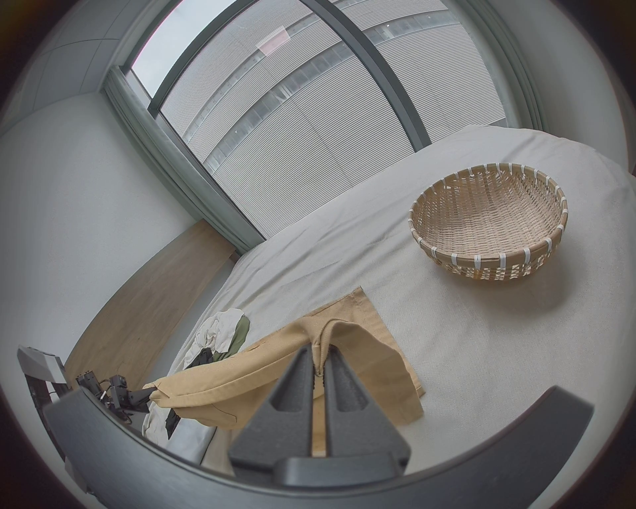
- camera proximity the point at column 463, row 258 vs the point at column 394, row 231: point at column 463, row 258
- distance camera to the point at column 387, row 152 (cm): 95.9
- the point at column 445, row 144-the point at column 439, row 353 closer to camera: point at column 439, row 353
